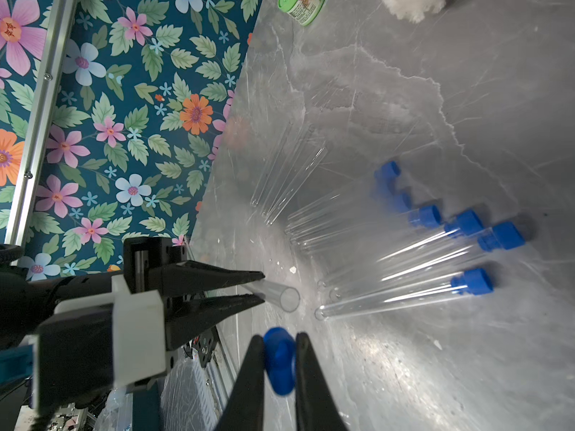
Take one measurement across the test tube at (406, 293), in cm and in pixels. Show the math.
Actual size ≈ 15.8 cm
Edge pixels: (316, 309), (490, 279)
Size in pixels = √((490 - 316)² + (309 - 279)²) = 177 px
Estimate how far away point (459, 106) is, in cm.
19.6
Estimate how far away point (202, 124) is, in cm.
70.7
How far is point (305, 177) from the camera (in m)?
0.339
